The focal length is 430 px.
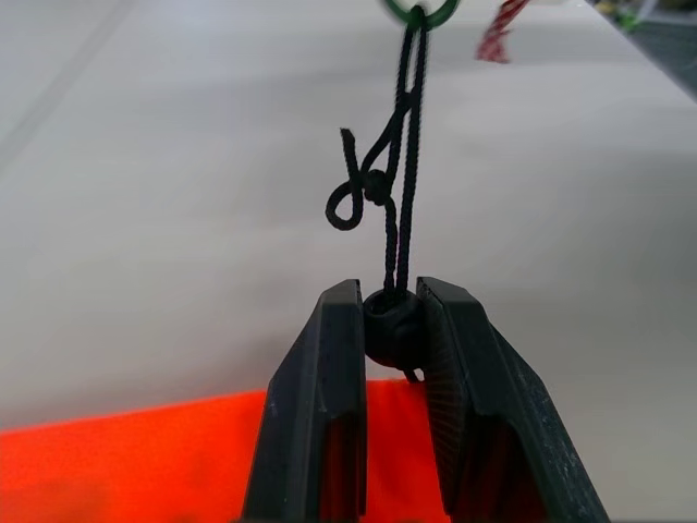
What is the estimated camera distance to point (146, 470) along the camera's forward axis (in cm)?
10.2

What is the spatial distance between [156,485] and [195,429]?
0.048 ft

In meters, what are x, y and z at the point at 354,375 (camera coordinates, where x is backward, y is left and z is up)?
(-0.066, -0.001, -0.017)

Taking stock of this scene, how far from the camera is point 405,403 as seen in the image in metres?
0.098

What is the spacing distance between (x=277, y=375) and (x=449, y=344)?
29mm

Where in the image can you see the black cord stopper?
(389, 329)

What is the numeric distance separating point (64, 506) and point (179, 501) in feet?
0.086

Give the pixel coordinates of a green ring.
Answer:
[440, 15]

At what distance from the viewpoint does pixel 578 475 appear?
57 mm

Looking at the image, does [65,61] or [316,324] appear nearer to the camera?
[316,324]

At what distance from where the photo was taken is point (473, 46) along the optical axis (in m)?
0.286

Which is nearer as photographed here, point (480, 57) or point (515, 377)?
point (515, 377)

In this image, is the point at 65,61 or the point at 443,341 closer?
the point at 443,341

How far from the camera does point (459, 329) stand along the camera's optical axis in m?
0.074

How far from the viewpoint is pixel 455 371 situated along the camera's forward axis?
0.067 metres

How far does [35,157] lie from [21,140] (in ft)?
0.061

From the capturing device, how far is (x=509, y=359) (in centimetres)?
7.0

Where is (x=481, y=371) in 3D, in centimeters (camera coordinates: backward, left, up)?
(-6.6, -2.1, -1.7)

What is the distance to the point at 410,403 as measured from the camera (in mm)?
98
